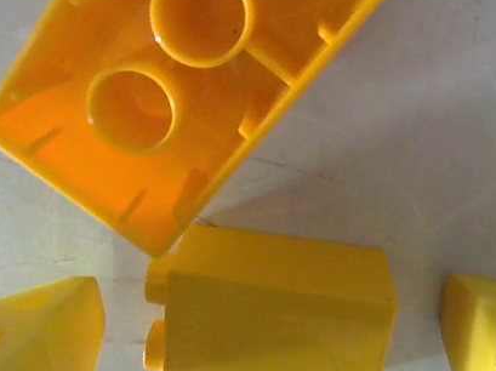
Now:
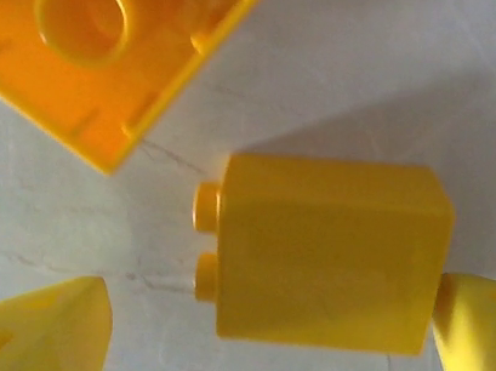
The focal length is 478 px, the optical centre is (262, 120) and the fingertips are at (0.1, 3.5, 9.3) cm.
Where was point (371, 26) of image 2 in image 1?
[409, 96]
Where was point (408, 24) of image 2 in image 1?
[446, 93]
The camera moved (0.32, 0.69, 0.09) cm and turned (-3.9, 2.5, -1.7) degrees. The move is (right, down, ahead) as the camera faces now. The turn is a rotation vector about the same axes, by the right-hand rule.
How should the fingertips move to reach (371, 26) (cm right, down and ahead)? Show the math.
Same point in image 1: (409, 96)
Lens distortion: small
Without the rotation = (409, 96) rotated by (3.9, -2.5, 1.7) degrees = (388, 68)
Disparity in y = 68 - 26 = 42 px
Pixels from centre = 68 - 120 = -52 px
Depth = (focal length × move down - pixels from centre × move ahead) / disparity = (478 × 0.69 - (-52) × 0.09) / 42 = (329.82 - (-4.68)) / 42 = 334.5 / 42 = 8.0 cm
Right of the camera = (x - centre x) × depth / focal length = (371 - 262) × 8.0 / 478 = 1.8 cm
Down from the camera = (y - centre y) × depth / focal length = (26 - 120) × 8.0 / 478 = -1.6 cm
Offset = (right, down, depth) - fingertips = (1.8, -1.6, 8.0) - (0.1, 3.5, 9.3) = (1.7, -5.1, -1.3) cm
Would the fingertips close on that exact spot? no
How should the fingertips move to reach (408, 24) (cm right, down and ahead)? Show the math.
Same point in image 1: (446, 93)
Lens distortion: small
Without the rotation = (446, 93) rotated by (3.9, -2.5, 1.7) degrees = (425, 66)
Disparity in y = 66 - 24 = 42 px
Pixels from centre = 66 - 120 = -54 px
Depth = (focal length × move down - pixels from centre × move ahead) / disparity = (478 × 0.69 - (-54) × 0.09) / 42 = (329.82 - (-4.86)) / 42 = 334.68 / 42 = 8.0 cm
Right of the camera = (x - centre x) × depth / focal length = (408 - 262) × 8.0 / 478 = 2.4 cm
Down from the camera = (y - centre y) × depth / focal length = (24 - 120) × 8.0 / 478 = -1.6 cm
Offset = (right, down, depth) - fingertips = (2.4, -1.6, 8.0) - (0.1, 3.5, 9.3) = (2.3, -5.1, -1.3) cm
Would the fingertips close on that exact spot? no
